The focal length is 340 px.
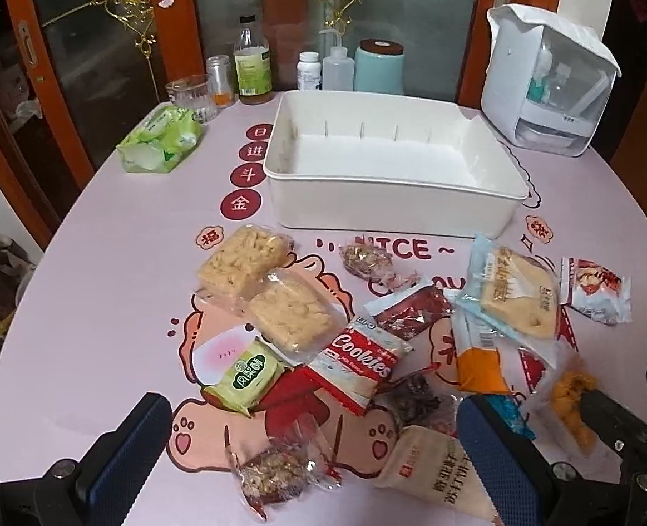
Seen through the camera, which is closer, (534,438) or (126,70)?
(534,438)

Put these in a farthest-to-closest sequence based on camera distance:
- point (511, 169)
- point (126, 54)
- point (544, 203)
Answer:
point (126, 54)
point (544, 203)
point (511, 169)

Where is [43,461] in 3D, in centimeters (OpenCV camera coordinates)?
(-28.8, 19.3, 21.6)

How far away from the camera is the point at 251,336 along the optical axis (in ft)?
1.059

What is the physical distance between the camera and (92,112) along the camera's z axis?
0.743 metres

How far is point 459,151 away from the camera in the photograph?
54.8 cm

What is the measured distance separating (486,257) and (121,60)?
0.907 meters

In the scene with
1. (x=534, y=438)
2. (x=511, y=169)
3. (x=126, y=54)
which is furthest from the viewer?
(x=126, y=54)

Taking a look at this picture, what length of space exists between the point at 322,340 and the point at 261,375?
6.3 cm

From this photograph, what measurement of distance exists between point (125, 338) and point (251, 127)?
0.436 metres

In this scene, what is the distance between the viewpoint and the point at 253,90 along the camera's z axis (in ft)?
2.056

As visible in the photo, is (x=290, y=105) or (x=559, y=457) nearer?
(x=559, y=457)

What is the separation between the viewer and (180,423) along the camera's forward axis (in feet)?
0.862

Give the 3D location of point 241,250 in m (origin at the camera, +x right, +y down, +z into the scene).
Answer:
(-0.086, -0.014, 0.353)

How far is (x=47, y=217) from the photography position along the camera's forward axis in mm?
995

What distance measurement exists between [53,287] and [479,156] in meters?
0.647

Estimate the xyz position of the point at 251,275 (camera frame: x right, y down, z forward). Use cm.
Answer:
(-7.2, 1.2, 33.6)

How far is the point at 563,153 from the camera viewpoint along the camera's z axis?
0.607 metres

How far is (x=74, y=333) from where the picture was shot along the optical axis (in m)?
0.314

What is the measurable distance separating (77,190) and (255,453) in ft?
3.819

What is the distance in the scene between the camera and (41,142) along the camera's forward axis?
86.2 cm

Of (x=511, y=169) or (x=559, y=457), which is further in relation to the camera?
(x=511, y=169)

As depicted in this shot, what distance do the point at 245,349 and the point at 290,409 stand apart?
68 mm
